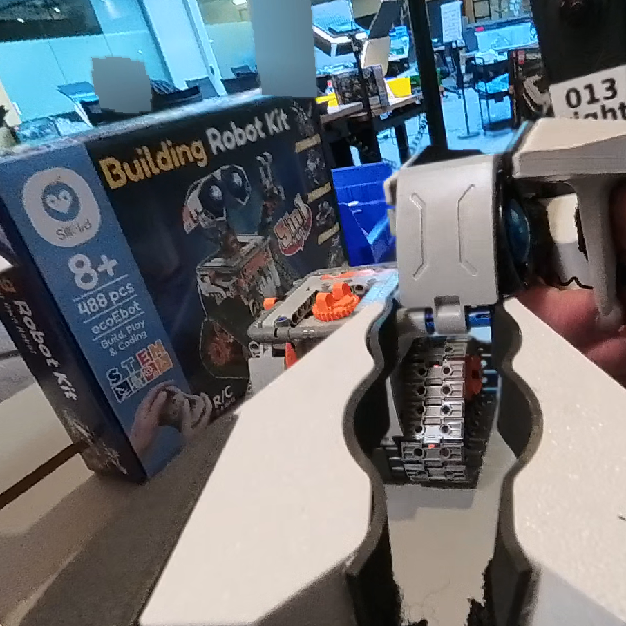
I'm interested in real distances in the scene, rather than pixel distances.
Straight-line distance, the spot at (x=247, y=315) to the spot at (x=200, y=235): 0.080 m.
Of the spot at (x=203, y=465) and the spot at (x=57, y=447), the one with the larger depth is the spot at (x=57, y=447).
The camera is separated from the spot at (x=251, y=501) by 0.080 m.
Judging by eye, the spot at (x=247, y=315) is 0.505 m from the camera.
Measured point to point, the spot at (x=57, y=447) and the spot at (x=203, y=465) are 0.483 m apart.
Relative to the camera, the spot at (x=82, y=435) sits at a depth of 0.435 m.
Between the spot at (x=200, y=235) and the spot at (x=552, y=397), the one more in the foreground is the spot at (x=552, y=397).
